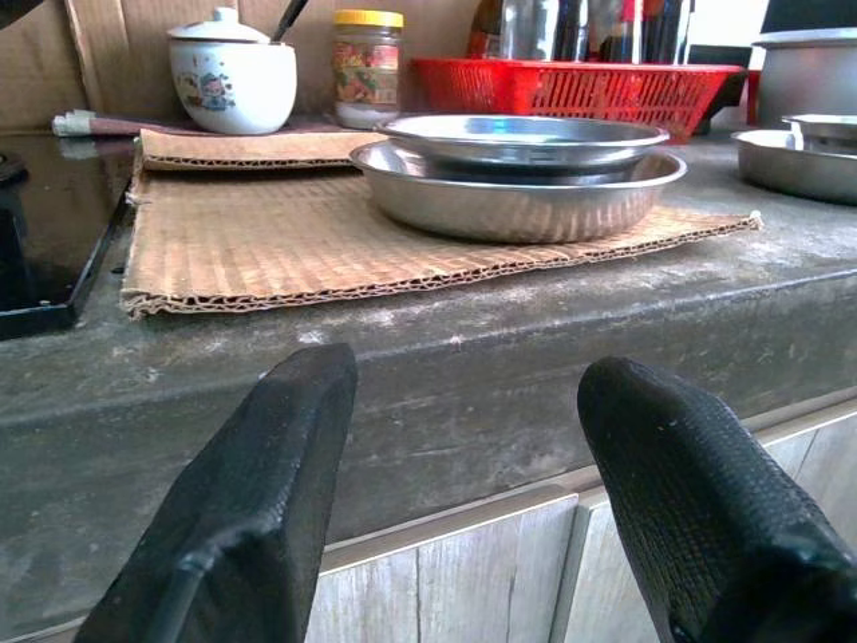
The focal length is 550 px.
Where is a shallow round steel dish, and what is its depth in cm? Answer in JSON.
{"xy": [530, 213], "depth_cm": 21.6}
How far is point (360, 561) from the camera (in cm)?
20.3
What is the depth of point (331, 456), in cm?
8.1
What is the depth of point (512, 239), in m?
0.227
